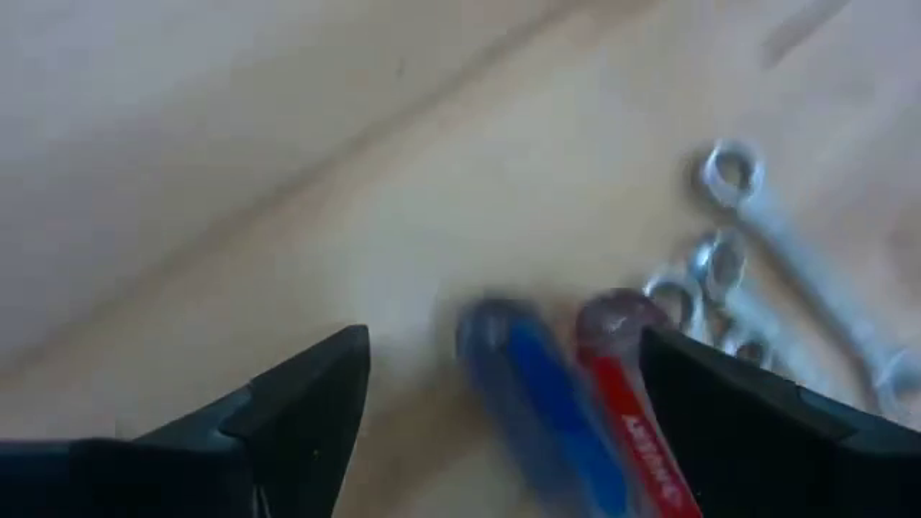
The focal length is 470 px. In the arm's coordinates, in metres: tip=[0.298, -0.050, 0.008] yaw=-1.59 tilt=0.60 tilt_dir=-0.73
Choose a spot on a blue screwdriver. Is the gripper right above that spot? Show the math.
Blue screwdriver: pixel (536, 407)
Spot straight below the gripper: (498, 343)
Gap right in the picture ≈ 0.008 m
Gap up in the picture ≈ -0.015 m
Picture right, in the arm's axes = (cos(yaw), sin(yaw)) = (cos(-1.59), sin(-1.59)) = (-0.019, -1.000)
Picture up, in the arm's axes = (-sin(yaw), cos(yaw)) = (1.000, -0.019)
Move = gap right × picture right + gap up × picture up = 0.008 × (-0.019, -1.000) + (-0.015) × (1.000, -0.019) = (-0.015, -0.008) m
Target = tip + move = (0.298, -0.050) + (-0.015, -0.008) = (0.283, -0.058) m
Distance to move = √((-0.015)² + (-0.008)²) = 0.017 m
Lined up (within 0.02 m)? 0.017 < 0.02, so yes
